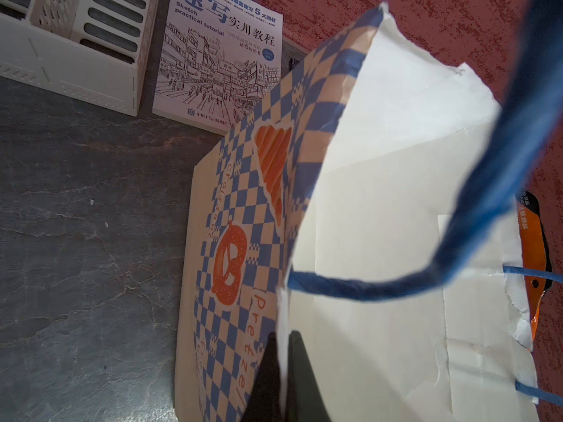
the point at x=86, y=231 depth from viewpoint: 26.7 cm.
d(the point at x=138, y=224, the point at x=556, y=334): 92.1 cm.
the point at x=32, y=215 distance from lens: 24.8 cm.
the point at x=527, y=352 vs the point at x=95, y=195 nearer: The point at x=527, y=352.
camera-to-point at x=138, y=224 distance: 29.4 cm.
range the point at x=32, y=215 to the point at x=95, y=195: 5.6 cm.
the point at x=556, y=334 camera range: 56.2 cm.
